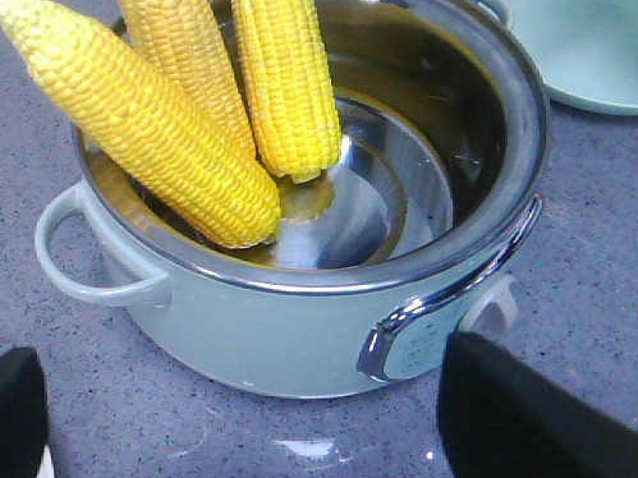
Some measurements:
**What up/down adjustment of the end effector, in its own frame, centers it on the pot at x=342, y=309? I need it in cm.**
6.2 centimetres down

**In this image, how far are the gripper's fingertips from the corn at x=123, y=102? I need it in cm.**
18.5 centimetres

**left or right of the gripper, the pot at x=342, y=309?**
right

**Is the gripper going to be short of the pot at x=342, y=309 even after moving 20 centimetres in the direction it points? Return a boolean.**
false

